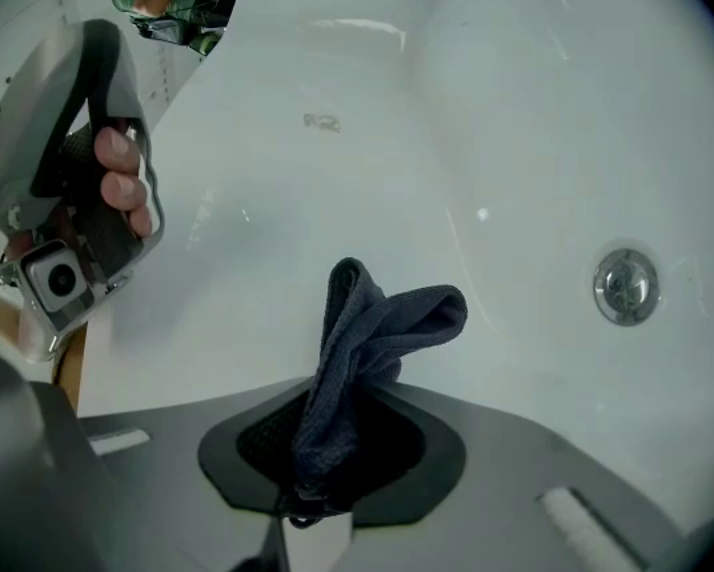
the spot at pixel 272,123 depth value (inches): 8.9
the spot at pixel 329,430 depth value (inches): 3.2
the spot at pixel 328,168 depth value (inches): 8.9
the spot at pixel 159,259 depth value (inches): 5.7
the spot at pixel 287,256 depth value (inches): 7.1
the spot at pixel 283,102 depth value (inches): 9.5
